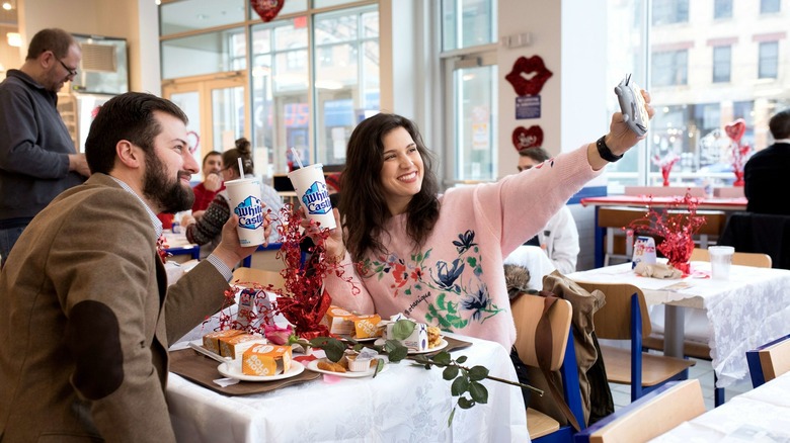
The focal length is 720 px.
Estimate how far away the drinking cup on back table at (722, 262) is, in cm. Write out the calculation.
Endpoints: (721, 245), (721, 279)
Physical span ≈ 15.3 cm
Span in the image = 279 − 245 = 34 px
Distance = focal length × physical span ÷ span in the image = 720 × 15.3 ÷ 34 = 324.0 cm
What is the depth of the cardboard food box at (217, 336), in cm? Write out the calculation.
Endpoints: (202, 346), (245, 332)
Physical span ≈ 10.6 cm
Span in the image = √((245 − 202)² + (346 − 332)²) = 45 px
Distance = focal length × physical span ÷ span in the image = 720 × 10.6 ÷ 45 = 169.6 cm
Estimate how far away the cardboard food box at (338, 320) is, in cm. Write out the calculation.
Endpoints: (324, 316), (356, 316)
Physical span ≈ 8.1 cm
Span in the image = 356 − 324 = 32 px
Distance = focal length × physical span ÷ span in the image = 720 × 8.1 ÷ 32 = 182.2 cm
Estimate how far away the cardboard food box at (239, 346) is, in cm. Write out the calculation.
Endpoints: (219, 353), (266, 341)
Physical span ≈ 11.1 cm
Span in the image = √((266 − 219)² + (353 − 341)²) = 49 px
Distance = focal length × physical span ÷ span in the image = 720 × 11.1 ÷ 49 = 163.1 cm
